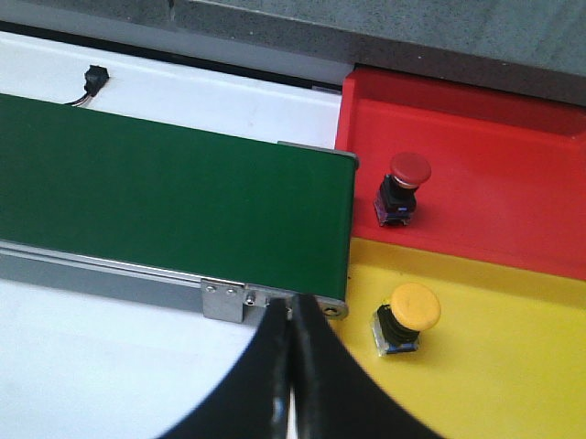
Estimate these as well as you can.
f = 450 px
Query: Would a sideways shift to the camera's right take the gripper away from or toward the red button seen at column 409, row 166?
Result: Toward.
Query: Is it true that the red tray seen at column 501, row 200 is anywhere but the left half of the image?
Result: Yes.
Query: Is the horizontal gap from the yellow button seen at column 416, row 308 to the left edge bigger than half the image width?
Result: Yes.
